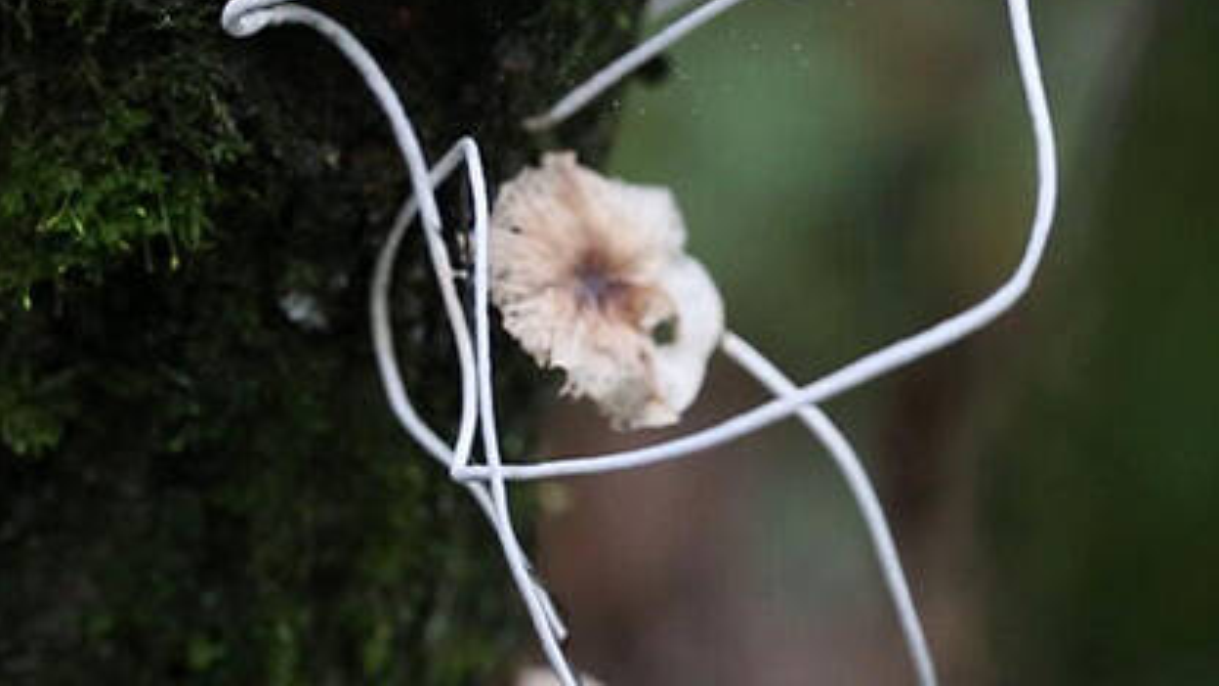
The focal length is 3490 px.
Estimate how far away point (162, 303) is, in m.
0.25
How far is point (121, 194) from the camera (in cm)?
24.2
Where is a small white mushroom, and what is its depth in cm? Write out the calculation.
Pixel: (605, 288)
Edge pixels: (523, 171), (684, 408)
Apparent size = sqrt((684 - 523)**2 + (408 - 171)**2) = 287 px
Real size ~ 2.1 cm
Depth = focal length * real size / apparent size = 3490 * 2.1 / 287 = 25.5 cm
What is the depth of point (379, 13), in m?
0.25
